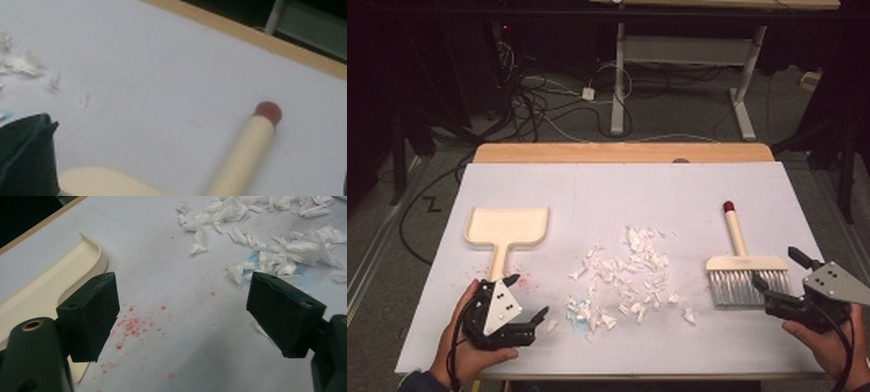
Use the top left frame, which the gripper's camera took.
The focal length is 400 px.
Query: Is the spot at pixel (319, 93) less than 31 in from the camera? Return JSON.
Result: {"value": true}
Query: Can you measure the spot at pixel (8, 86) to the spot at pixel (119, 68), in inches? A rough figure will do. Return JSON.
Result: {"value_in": 4}
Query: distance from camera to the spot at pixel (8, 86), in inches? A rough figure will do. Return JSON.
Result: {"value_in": 12}
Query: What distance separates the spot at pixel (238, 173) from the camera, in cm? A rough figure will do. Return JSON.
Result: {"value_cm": 27}
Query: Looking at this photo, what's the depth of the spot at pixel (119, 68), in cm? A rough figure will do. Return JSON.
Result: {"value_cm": 36}
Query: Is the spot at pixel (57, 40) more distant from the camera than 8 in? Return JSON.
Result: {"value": true}
